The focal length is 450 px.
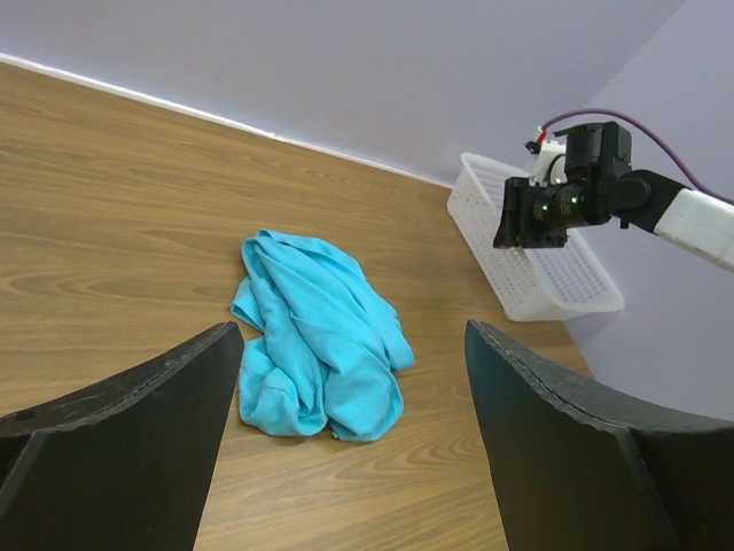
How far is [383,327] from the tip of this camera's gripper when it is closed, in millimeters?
354

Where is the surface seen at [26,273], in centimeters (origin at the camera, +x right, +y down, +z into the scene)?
(-30.0, -0.7, 38.8)

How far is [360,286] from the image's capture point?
20.18 inches

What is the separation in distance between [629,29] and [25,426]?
0.989 meters

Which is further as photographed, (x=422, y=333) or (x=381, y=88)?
(x=381, y=88)

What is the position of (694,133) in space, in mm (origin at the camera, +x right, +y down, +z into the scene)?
(547, -250, 748)

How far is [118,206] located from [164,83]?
233 millimetres

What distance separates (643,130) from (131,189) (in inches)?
33.15

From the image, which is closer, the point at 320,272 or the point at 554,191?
the point at 320,272

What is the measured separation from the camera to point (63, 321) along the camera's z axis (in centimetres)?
38.1

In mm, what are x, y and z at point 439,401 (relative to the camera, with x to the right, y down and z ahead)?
(88, 150, 565)

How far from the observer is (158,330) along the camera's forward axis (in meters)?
0.423

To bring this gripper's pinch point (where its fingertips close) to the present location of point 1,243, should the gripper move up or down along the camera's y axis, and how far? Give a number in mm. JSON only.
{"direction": "up", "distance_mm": 50}

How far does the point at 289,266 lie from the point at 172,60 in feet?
1.133

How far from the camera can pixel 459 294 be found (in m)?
0.730

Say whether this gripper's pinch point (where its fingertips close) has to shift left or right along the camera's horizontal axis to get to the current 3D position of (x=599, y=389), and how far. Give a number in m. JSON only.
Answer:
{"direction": "right", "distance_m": 0.051}

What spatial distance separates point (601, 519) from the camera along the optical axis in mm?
69

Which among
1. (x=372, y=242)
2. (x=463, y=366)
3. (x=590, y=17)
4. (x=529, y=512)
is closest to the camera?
(x=529, y=512)

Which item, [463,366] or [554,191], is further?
[463,366]

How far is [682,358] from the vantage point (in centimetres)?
74.4

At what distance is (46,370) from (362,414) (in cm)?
27.3

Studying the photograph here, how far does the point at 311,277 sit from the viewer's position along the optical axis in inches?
19.20

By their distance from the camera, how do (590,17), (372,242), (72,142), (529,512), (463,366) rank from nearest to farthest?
(529,512), (72,142), (463,366), (372,242), (590,17)

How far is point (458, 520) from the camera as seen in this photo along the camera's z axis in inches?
18.70

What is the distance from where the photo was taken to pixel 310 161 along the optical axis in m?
0.730

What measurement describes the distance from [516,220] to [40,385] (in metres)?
0.573

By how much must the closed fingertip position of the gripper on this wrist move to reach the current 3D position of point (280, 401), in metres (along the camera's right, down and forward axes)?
(-0.077, 0.093, 0.263)
